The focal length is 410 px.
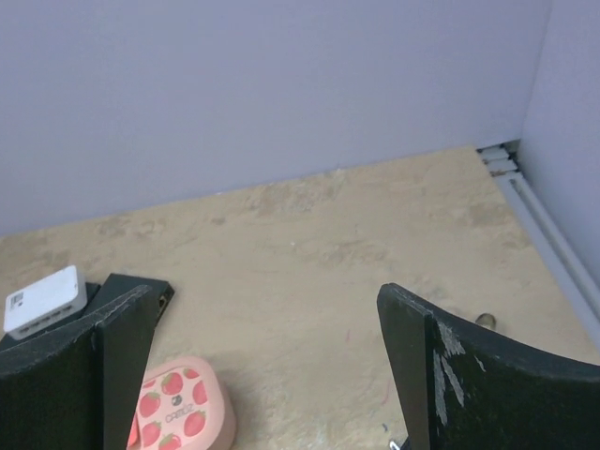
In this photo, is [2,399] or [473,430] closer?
[2,399]

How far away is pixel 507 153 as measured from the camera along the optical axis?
640 millimetres

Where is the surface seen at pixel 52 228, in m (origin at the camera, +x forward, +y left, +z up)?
(0.707, 0.449, -0.006)

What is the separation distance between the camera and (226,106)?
1.871 ft

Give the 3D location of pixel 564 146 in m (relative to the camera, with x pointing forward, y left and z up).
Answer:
(0.511, -0.319, 0.095)

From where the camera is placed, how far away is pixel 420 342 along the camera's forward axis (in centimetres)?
11.1

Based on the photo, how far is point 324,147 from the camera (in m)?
0.63

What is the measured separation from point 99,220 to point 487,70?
0.65 m

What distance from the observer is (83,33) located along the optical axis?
0.48 m

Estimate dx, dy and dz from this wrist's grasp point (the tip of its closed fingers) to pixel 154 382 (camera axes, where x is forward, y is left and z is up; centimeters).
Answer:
(25.2, 13.6, -13.2)

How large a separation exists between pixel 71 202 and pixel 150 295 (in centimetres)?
64.3

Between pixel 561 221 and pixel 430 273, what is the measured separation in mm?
195

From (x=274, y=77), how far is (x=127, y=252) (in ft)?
1.14

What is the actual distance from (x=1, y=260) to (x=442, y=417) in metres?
0.80

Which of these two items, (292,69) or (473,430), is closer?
(473,430)

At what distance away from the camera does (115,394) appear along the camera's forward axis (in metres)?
0.10

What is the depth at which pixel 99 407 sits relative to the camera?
0.10 metres

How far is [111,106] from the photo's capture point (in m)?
0.56

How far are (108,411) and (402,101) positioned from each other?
1.841ft

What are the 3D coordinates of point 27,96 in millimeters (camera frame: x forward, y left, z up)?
(539, 378, 179)

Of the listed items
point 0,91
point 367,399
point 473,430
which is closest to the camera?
point 473,430

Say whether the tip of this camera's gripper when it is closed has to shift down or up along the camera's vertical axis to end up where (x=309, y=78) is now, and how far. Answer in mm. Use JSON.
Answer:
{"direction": "up", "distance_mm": 224}

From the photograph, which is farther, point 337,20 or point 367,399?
point 337,20

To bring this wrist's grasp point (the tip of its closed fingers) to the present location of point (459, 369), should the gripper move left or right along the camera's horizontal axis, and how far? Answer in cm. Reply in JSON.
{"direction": "right", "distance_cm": 4.6}

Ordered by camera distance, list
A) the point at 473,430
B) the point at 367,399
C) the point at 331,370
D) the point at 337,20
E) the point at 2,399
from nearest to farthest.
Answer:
the point at 2,399
the point at 473,430
the point at 367,399
the point at 331,370
the point at 337,20

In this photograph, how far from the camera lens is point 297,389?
0.42 metres

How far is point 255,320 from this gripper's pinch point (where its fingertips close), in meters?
0.36
